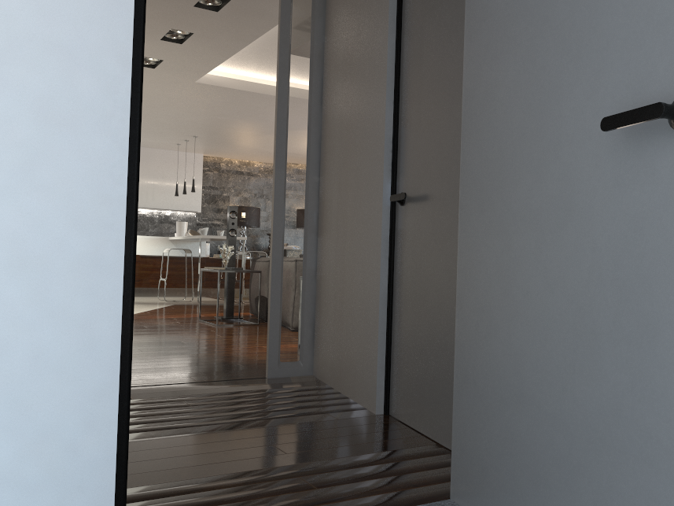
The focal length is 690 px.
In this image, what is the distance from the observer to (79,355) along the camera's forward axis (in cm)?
149

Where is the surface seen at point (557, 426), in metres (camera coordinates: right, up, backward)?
(0.49, -0.39, -1.50)

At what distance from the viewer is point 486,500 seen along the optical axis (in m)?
1.79

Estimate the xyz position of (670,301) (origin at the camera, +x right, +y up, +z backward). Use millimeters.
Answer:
(599, -88, -1191)

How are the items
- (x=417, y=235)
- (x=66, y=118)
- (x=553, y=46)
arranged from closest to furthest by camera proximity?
1. (x=66, y=118)
2. (x=553, y=46)
3. (x=417, y=235)

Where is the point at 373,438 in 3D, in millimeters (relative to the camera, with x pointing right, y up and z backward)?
(144, -718, -2679)

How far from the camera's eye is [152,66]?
6966mm

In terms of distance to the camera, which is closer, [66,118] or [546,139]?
[66,118]

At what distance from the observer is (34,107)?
4.75 feet

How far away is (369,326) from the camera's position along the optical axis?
3.23 meters

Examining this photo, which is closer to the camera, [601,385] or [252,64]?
[601,385]

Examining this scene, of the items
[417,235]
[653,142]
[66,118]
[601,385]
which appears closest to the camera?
[653,142]

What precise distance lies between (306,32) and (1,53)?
2917 millimetres

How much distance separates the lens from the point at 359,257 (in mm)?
3398

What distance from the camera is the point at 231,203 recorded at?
43.1 ft

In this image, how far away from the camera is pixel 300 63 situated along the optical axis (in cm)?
413

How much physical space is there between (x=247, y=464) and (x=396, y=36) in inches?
76.5

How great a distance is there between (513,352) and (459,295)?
326 mm

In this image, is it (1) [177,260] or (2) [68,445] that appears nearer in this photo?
(2) [68,445]

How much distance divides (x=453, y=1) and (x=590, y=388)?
68.8 inches

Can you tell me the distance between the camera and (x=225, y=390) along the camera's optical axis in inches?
143

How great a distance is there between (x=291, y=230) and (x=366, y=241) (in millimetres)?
902

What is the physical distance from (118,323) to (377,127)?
197 centimetres
